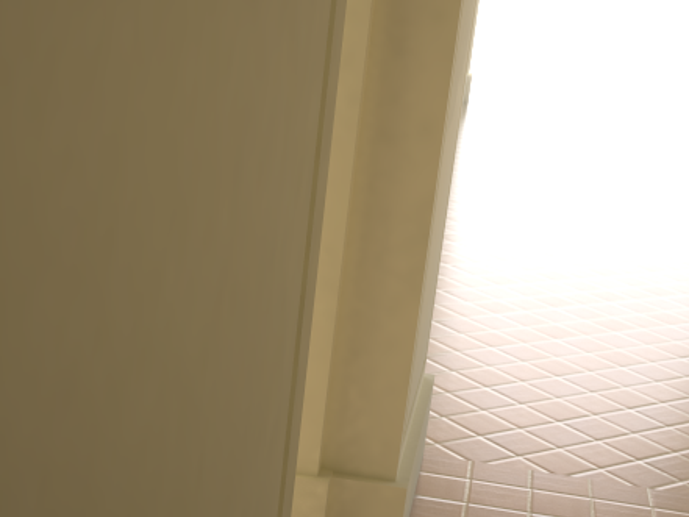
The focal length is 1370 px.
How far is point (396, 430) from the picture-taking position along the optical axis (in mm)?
5274

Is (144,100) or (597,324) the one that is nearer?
(144,100)

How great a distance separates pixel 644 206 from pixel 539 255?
337 cm

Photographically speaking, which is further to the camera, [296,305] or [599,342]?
[599,342]

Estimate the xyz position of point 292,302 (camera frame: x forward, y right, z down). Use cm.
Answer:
(175, -7, 6)

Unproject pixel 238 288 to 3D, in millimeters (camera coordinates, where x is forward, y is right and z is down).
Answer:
(1358, -104, 30)

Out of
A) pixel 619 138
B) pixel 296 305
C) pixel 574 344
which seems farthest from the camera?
pixel 619 138

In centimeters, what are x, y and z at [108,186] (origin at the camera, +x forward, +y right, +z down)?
(87, -15, -4)

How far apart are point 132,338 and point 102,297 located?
92mm

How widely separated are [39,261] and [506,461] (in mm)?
6242

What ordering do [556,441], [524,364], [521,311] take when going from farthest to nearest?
[521,311], [524,364], [556,441]

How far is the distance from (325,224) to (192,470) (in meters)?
3.80

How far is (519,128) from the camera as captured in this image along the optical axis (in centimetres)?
1950

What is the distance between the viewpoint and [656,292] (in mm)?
10832

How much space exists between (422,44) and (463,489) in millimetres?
2366

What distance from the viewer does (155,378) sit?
1058 millimetres

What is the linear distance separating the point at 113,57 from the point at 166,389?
0.34m

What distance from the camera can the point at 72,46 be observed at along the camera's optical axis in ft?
2.53

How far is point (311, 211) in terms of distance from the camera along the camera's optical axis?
1839 millimetres

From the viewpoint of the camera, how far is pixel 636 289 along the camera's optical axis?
10.9 metres

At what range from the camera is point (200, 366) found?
122 centimetres

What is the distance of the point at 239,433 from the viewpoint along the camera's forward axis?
1481 mm

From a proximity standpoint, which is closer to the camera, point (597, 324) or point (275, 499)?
point (275, 499)
